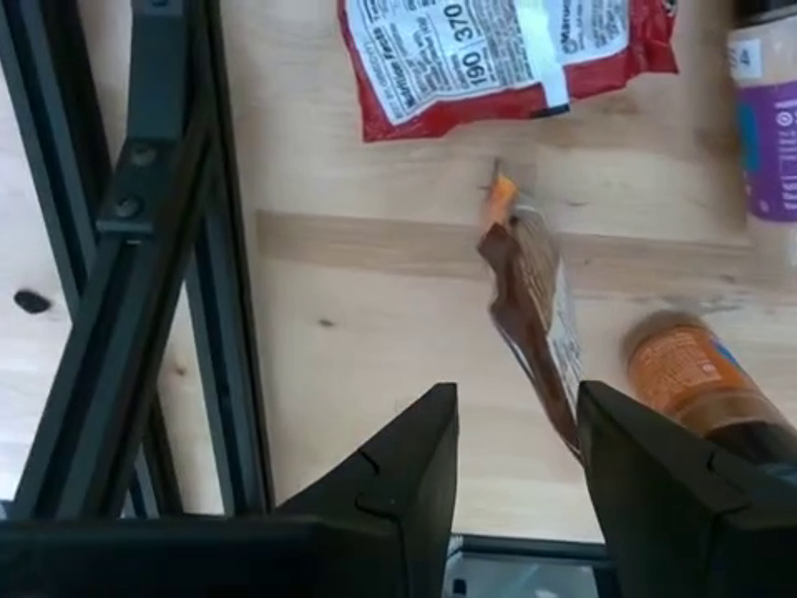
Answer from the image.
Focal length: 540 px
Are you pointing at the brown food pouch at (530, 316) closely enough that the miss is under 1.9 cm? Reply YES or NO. YES.
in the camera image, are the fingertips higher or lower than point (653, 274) The fingertips are lower in the camera image.
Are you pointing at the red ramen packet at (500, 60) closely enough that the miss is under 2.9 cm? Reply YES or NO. NO.
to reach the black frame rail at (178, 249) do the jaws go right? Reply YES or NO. NO.
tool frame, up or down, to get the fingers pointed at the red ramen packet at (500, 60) Go up.
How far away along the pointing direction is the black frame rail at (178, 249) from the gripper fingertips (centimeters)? Around 9 cm forward.
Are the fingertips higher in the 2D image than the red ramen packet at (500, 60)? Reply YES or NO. NO.
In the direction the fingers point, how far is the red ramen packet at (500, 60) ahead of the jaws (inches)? 4 in or so.
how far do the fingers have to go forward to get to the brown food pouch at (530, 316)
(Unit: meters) About 0.03 m along the axis.
